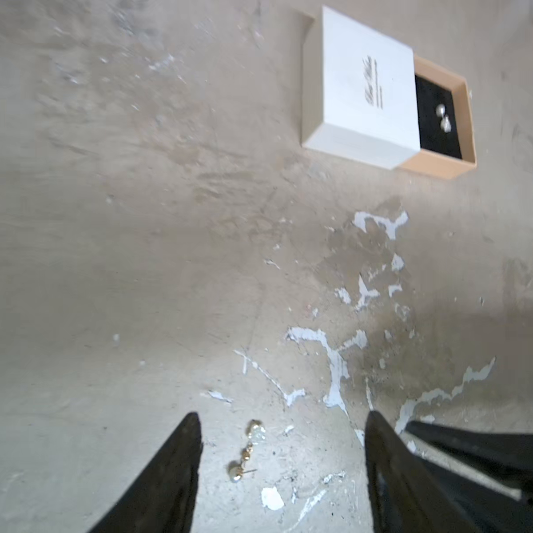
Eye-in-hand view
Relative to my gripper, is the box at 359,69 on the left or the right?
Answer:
right
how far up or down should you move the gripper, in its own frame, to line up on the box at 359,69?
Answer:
108 mm up
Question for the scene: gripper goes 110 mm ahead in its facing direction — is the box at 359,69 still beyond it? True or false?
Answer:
true
